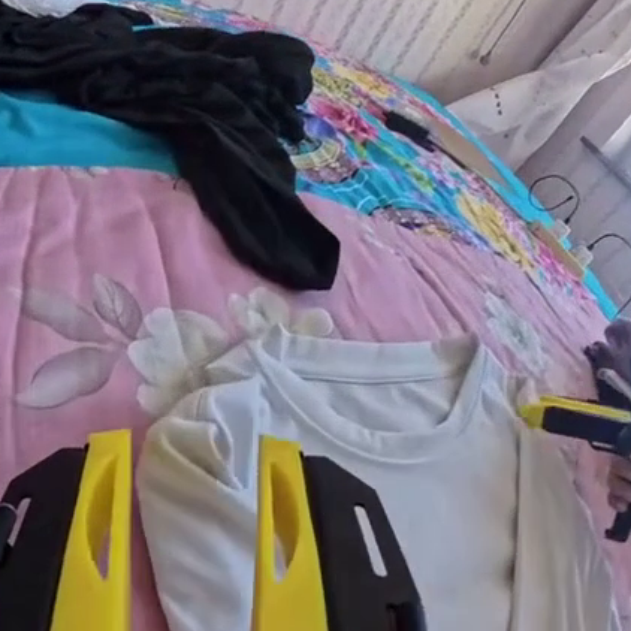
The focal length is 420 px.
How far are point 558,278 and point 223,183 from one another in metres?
0.86

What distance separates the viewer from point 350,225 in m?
0.47

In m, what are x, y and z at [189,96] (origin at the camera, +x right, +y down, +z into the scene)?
(-0.128, -0.261, 0.457)

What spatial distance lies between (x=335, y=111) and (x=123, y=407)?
75.6 centimetres

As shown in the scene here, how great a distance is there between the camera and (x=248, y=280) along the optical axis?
0.32 m

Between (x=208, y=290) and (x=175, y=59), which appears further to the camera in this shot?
(x=175, y=59)

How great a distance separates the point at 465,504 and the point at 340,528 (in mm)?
265

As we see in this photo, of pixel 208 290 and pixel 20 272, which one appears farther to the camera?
pixel 208 290

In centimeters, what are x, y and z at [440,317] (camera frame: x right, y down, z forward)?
(12.8, -0.2, 43.7)

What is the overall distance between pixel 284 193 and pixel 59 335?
23.4 cm

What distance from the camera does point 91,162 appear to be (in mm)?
336

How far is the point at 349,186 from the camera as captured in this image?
1.864 feet

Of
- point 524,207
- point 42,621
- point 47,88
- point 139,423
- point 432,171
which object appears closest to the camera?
point 42,621

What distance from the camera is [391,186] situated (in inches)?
25.89

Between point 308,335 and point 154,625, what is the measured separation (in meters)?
0.22

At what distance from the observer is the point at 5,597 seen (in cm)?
4.8

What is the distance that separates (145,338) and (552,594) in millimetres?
408

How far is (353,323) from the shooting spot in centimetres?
34.7

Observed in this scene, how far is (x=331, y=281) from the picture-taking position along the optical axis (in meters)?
0.34

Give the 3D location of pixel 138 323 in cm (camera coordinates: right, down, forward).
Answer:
(-10.4, 0.2, 23.7)

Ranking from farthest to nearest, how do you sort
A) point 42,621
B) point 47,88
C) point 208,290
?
point 47,88 > point 208,290 > point 42,621

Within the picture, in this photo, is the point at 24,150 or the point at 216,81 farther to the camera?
the point at 216,81

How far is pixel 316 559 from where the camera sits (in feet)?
0.25
